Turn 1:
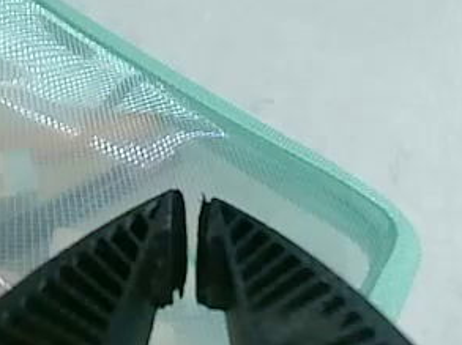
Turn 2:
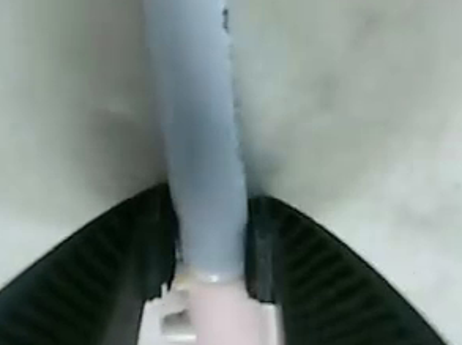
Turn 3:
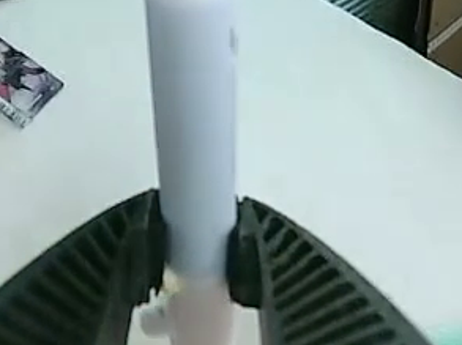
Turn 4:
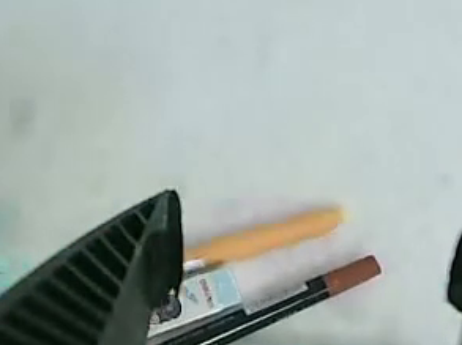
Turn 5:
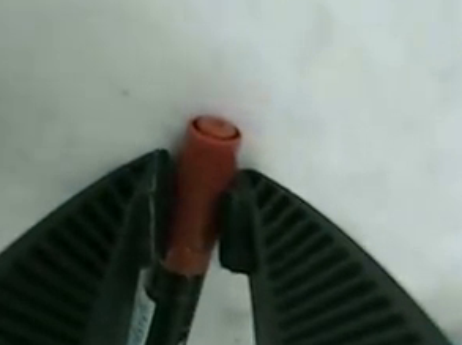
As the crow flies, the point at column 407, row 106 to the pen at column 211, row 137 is 3.6 cm.
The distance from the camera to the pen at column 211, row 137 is 12.8 cm.
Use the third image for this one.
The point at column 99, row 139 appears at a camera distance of 49.8 cm.
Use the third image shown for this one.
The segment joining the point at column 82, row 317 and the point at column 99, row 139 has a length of 40.6 cm.
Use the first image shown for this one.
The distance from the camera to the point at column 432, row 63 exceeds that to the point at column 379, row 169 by 5.7 cm.
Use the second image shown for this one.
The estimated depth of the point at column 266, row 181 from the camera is 12.3 cm.
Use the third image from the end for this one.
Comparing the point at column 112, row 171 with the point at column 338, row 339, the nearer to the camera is the point at column 338, row 339.
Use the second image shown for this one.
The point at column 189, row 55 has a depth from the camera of 10.7 cm.
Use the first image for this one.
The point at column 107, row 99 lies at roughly 27.5 cm from the camera.
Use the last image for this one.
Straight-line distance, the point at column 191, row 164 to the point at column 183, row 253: 1.7 cm.
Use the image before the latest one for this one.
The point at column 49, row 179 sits 32.0 cm from the camera.
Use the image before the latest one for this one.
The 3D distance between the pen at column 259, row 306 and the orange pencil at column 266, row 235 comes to 3.0 cm.
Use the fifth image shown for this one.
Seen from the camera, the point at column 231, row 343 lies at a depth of 15.3 cm.
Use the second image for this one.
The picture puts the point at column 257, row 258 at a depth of 11.7 cm.
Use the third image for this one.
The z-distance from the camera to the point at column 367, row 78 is 54.0 cm.
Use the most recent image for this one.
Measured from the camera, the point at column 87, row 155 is 13.4 cm away.
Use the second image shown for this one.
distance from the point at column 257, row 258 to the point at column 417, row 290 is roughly 3.5 cm
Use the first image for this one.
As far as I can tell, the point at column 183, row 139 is 27.4 cm from the camera.
